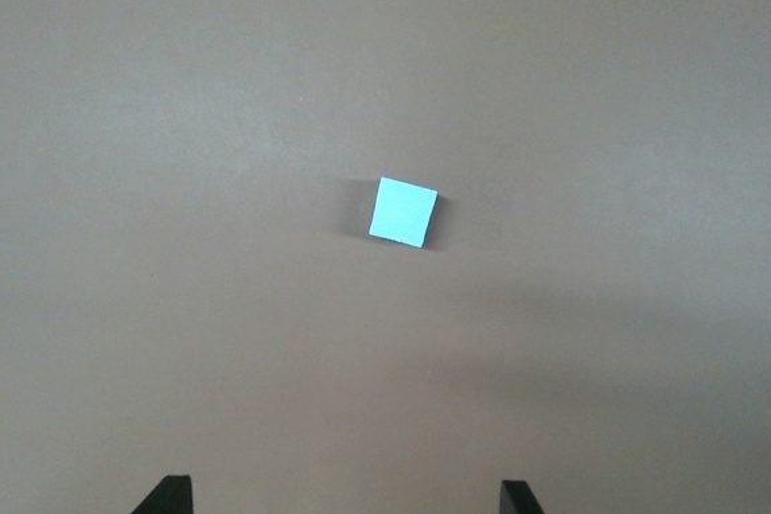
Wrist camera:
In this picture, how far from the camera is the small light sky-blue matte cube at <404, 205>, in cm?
53.2
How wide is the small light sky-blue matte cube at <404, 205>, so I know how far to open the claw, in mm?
57
